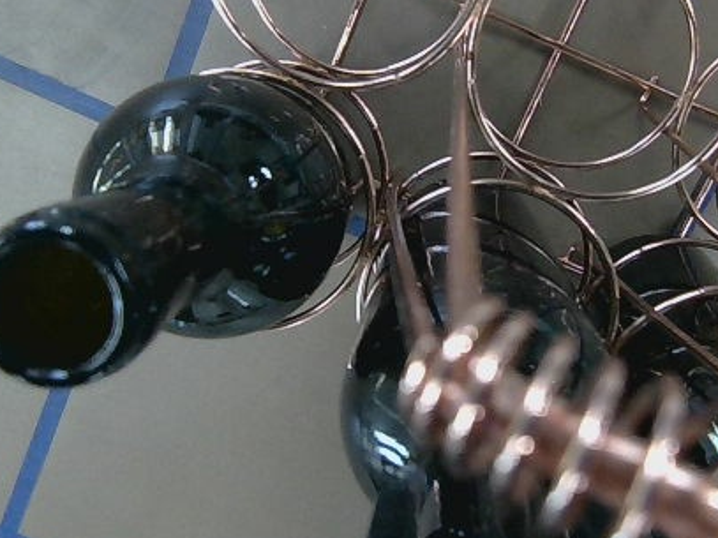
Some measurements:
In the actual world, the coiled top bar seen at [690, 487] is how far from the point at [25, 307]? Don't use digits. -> ten centimetres
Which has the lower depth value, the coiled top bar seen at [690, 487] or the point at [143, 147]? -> the coiled top bar seen at [690, 487]
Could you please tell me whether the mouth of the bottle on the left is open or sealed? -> The mouth of the bottle on the left is open, with no cork or cap in it.
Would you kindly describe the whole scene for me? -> Dark glass bottles sit in a copper-coloured wire rack made of round loops, with one bottle's neck pointing towards the lower left. A blurry coiled metal piece crosses the lower right, close to the camera. Beneath everything is a plain greyish surface marked with blue lines.
